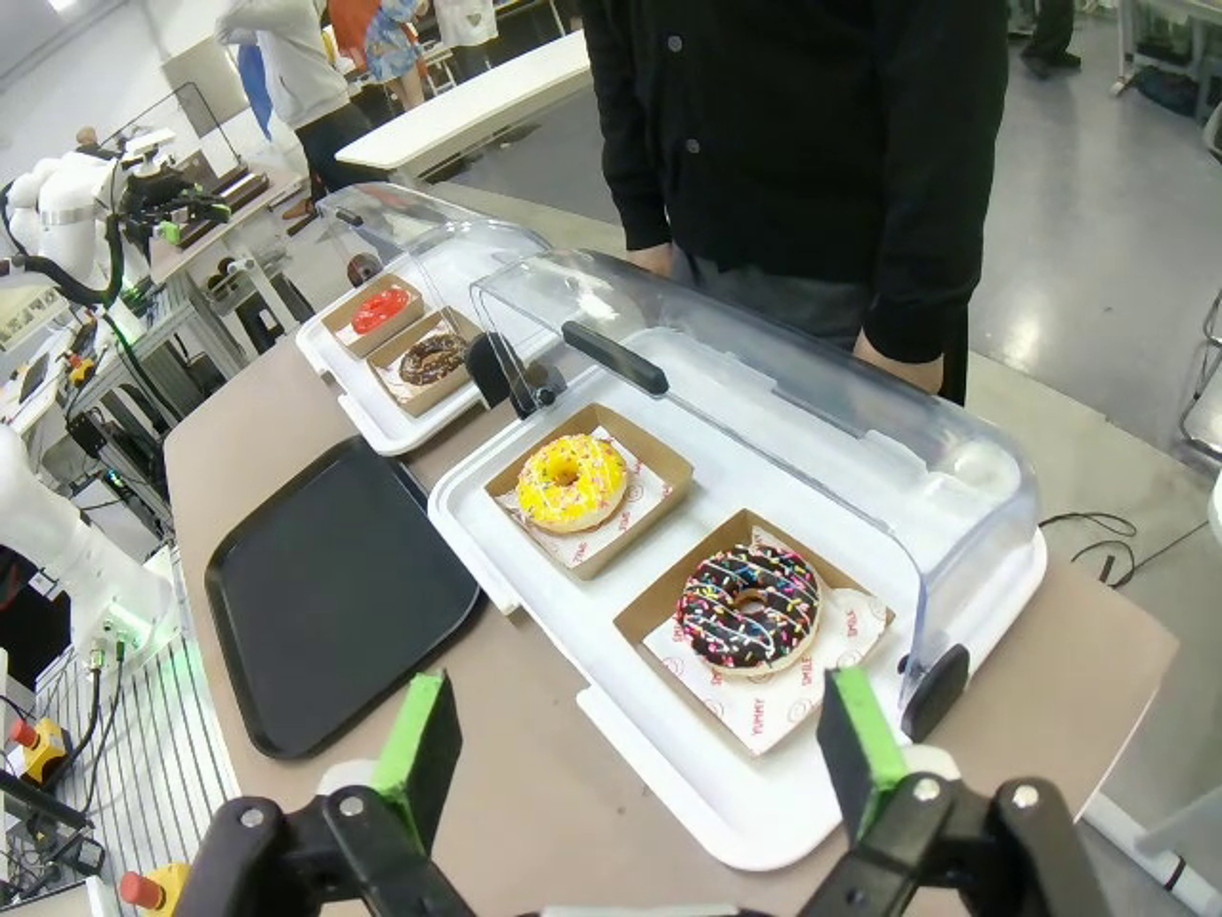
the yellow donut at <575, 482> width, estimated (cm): 8.6
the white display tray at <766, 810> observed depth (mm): 366
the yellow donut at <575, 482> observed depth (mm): 562
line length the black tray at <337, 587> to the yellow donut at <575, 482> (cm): 28.9
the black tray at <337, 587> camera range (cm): 66.8
